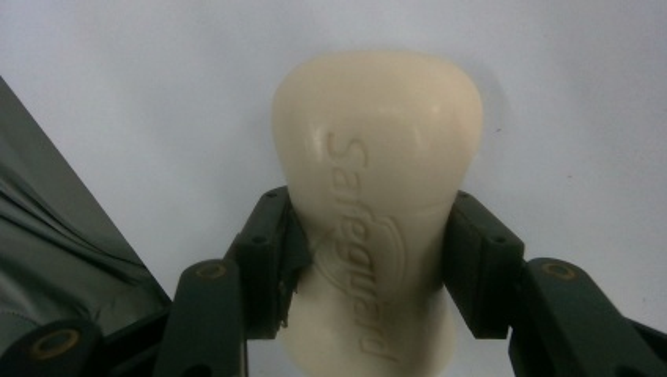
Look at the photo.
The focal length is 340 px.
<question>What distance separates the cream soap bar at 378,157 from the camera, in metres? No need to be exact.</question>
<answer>around 0.07 m</answer>
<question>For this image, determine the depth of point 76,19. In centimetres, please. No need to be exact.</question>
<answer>around 10 cm</answer>
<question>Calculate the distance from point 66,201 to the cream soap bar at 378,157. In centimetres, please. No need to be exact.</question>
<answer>around 21 cm</answer>
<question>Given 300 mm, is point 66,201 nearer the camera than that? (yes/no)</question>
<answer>yes</answer>
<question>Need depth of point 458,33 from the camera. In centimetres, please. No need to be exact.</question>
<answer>around 9 cm</answer>
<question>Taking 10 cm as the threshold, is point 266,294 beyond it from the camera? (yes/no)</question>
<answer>no</answer>
